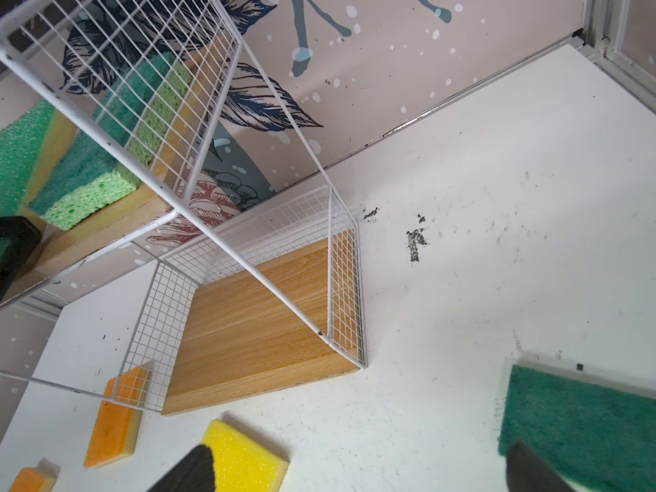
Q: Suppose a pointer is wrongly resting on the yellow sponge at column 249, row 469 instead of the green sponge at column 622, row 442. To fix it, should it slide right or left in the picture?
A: Right.
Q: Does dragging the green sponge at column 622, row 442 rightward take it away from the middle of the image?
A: Yes.
